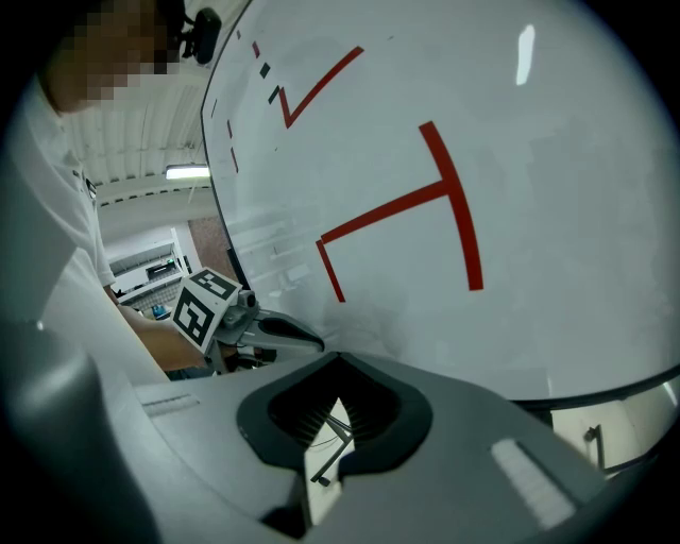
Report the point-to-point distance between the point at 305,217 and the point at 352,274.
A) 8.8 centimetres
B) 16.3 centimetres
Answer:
A) 8.8 centimetres
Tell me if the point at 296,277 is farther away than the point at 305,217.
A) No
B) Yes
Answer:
B) Yes
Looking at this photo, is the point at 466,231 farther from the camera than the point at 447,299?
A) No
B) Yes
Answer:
A) No
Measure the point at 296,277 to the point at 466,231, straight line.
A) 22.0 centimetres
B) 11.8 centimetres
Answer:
A) 22.0 centimetres
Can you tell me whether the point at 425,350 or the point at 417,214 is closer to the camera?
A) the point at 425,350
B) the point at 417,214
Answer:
B) the point at 417,214
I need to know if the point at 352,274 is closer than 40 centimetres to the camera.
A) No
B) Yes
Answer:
B) Yes
